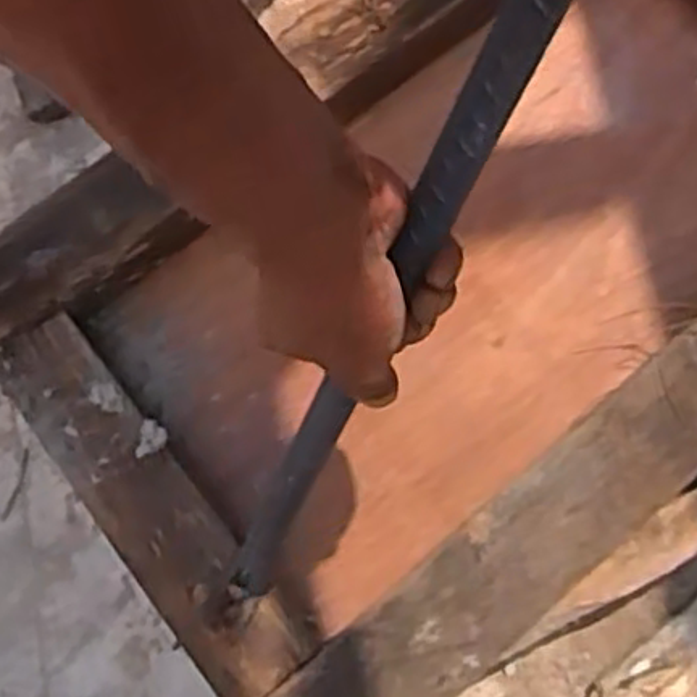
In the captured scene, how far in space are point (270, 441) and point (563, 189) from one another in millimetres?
283

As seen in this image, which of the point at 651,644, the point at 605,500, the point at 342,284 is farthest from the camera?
the point at 651,644

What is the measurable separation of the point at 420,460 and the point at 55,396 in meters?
0.24

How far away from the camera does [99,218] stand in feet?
2.21

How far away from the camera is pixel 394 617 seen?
60.2 centimetres

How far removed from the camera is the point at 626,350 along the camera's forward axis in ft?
2.27

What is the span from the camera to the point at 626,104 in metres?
0.73

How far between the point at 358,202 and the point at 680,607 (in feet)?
1.57

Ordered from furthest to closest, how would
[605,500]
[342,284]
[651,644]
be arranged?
1. [651,644]
2. [605,500]
3. [342,284]

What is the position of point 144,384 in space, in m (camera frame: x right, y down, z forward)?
(-0.140, 0.023, 0.706)

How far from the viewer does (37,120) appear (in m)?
0.76

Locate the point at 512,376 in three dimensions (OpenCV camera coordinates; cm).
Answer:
(11.5, 1.9, 69.3)

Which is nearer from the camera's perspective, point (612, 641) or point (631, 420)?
point (631, 420)

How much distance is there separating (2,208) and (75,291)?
0.16 metres

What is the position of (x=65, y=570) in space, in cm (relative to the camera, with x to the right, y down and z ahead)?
(-20.0, 15.5, 74.6)

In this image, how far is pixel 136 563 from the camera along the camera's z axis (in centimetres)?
63.6

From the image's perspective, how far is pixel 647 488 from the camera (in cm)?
60.9

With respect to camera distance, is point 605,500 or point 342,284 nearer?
point 342,284

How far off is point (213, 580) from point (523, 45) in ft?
1.34

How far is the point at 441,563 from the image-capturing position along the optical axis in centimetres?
61.0

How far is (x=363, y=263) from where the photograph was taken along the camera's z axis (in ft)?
1.23

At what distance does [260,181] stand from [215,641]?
0.36 meters

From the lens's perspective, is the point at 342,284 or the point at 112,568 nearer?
the point at 342,284
